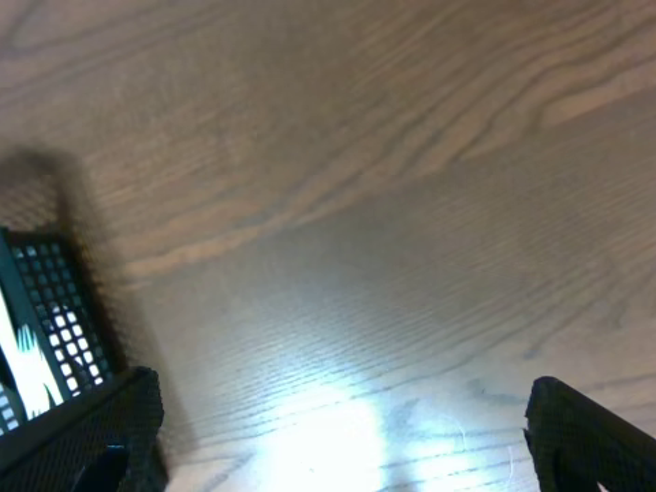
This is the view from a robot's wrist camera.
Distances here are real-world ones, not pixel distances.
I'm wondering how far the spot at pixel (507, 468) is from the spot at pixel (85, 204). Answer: 44.7 cm.
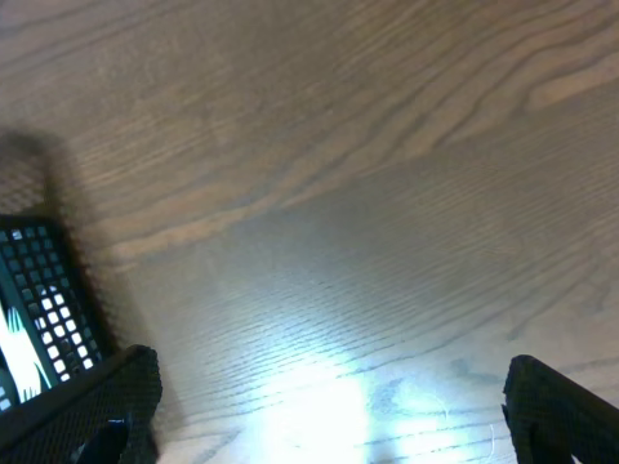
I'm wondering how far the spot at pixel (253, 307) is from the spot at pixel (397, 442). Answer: 18.2 cm.
